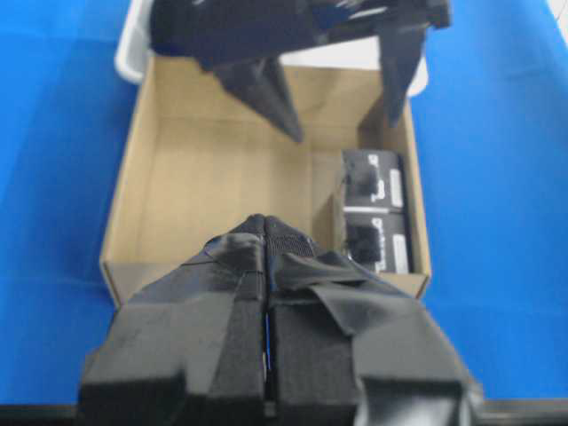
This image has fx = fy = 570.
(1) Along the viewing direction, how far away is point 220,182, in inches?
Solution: 19.7 inches
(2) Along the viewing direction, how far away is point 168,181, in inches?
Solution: 19.6 inches
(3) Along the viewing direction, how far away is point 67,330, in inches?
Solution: 16.3 inches
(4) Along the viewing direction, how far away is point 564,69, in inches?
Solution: 24.2 inches
